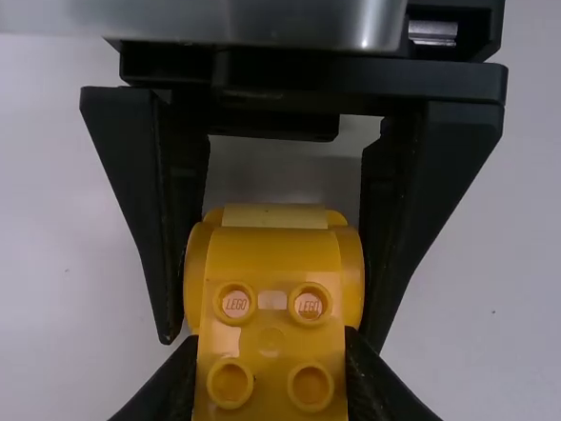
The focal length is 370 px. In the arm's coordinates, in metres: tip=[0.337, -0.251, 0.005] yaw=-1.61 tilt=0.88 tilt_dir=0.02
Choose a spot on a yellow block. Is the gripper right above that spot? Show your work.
Yellow block: pixel (273, 290)
Spot straight below the gripper: (266, 352)
Error right in the picture ≈ 0.004 m
Error up in the picture ≈ 0.012 m
Picture right, in the arm's axes = (cos(yaw), sin(yaw)) = (cos(-1.61), sin(-1.61)) = (-0.039, -0.999)
Picture up, in the arm's axes = (-sin(yaw), cos(yaw)) = (0.999, -0.039)
Move = error right · picture right + error up · picture up = 0.004 · (-0.039, -0.999) + 0.012 · (0.999, -0.039) = (0.012, -0.004) m
New position = tip + move = (0.337, -0.251) + (0.012, -0.004) = (0.349, -0.255) m
Length of the move = √(0.012² + (-0.004)²) = 0.013 m
Lined up (within 0.02 m)? 0.013 < 0.02, so yes
